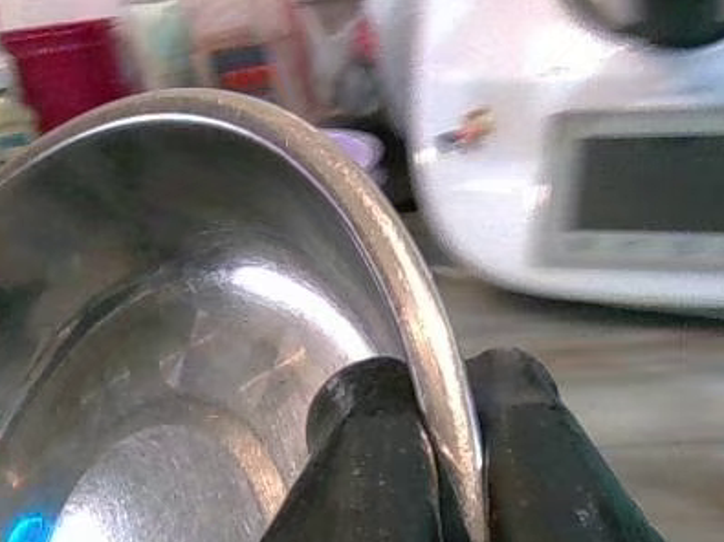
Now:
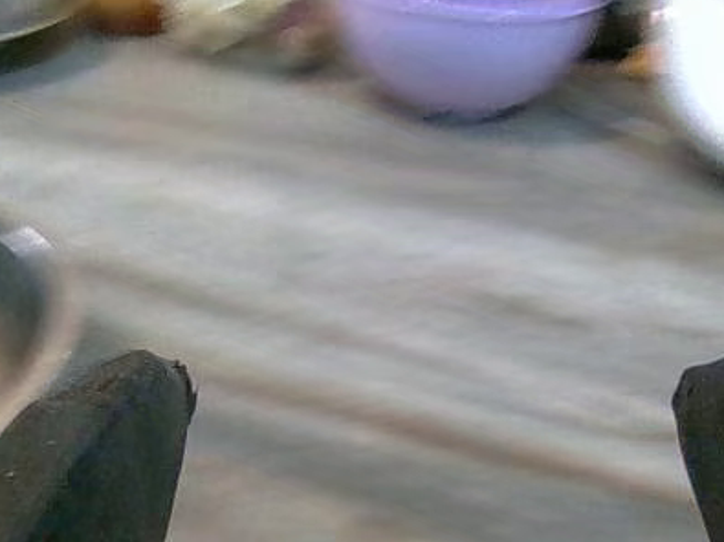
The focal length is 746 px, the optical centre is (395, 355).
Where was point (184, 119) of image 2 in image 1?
hidden
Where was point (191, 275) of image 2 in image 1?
hidden
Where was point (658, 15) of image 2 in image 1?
[423, 181]
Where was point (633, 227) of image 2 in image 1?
hidden
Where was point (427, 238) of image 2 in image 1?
hidden
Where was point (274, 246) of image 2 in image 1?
hidden
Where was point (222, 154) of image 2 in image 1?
hidden
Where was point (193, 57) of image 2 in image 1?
hidden
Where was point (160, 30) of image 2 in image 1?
hidden
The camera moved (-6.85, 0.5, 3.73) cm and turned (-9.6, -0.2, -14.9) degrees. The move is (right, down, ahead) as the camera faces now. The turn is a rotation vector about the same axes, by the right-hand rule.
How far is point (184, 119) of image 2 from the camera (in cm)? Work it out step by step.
In image 1: hidden, so can't triangulate
Depth by eye ≈ 33.9 cm
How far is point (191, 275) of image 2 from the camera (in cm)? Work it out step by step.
In image 1: hidden, so can't triangulate
Depth by eye ≈ 23.8 cm
